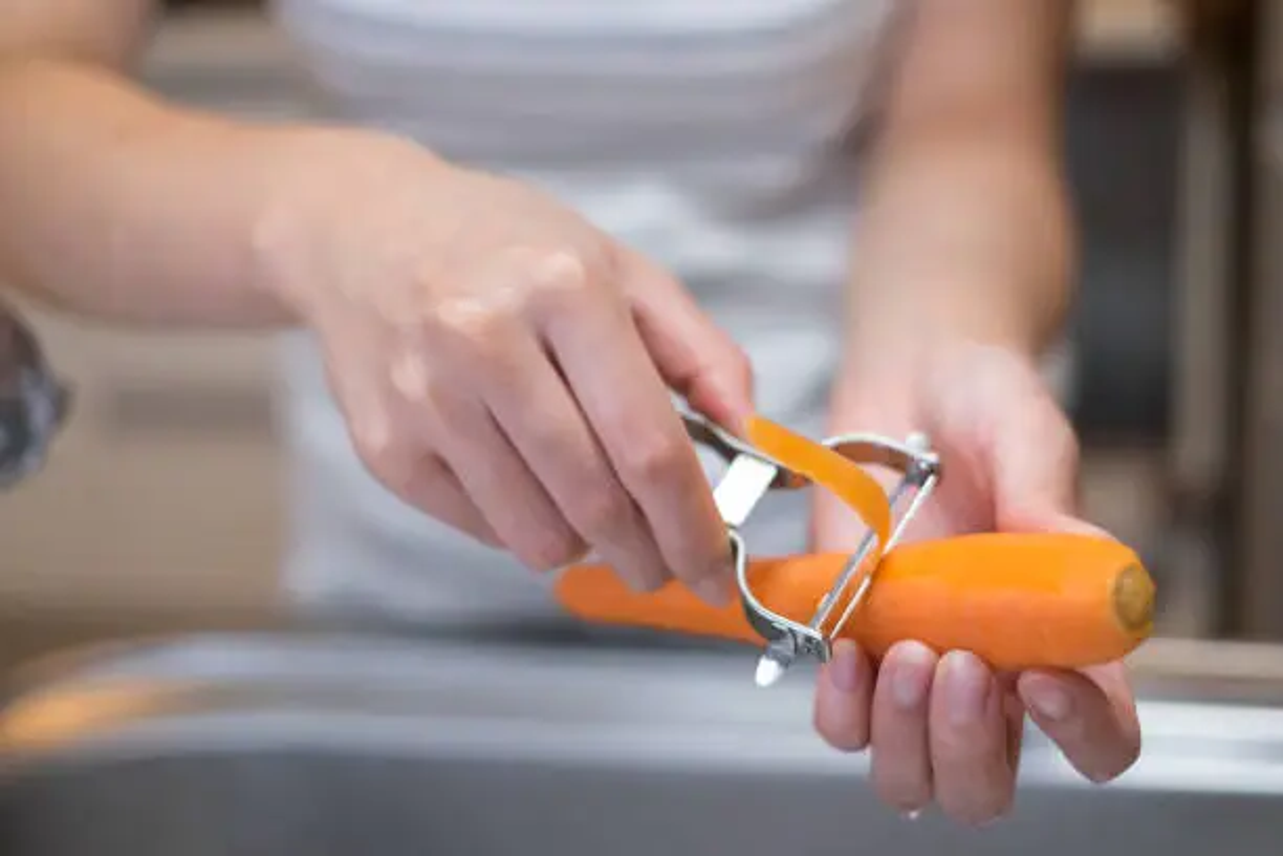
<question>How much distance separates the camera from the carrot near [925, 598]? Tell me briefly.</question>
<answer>The carrot near [925, 598] has a depth from the camera of 73.7 centimeters.</answer>
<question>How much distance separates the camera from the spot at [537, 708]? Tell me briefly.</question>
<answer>The spot at [537, 708] has a depth from the camera of 93.2 centimeters.</answer>
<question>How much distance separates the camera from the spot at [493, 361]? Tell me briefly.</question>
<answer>The spot at [493, 361] has a depth from the camera of 70.1 centimeters.</answer>
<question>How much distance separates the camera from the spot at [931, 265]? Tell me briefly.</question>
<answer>The spot at [931, 265] has a depth from the camera of 94.0 centimeters.</answer>
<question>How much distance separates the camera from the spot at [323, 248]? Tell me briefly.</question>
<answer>The spot at [323, 248] has a depth from the camera of 75.5 centimeters.</answer>
